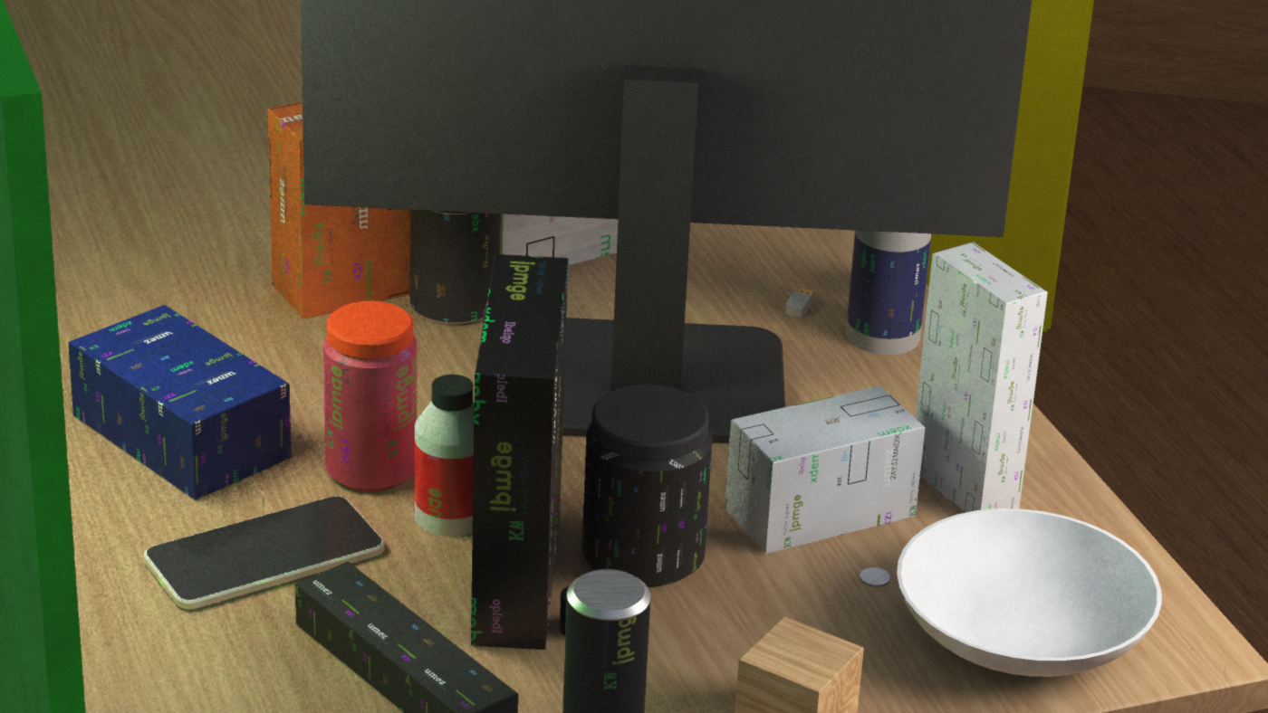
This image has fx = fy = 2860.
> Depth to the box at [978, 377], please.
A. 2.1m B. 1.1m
A. 2.1m
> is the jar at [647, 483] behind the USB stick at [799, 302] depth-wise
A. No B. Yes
A. No
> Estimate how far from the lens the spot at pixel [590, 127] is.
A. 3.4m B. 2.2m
B. 2.2m
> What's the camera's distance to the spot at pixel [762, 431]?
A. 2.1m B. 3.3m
A. 2.1m
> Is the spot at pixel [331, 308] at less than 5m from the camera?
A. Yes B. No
A. Yes
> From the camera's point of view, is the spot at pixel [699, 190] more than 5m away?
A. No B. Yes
A. No
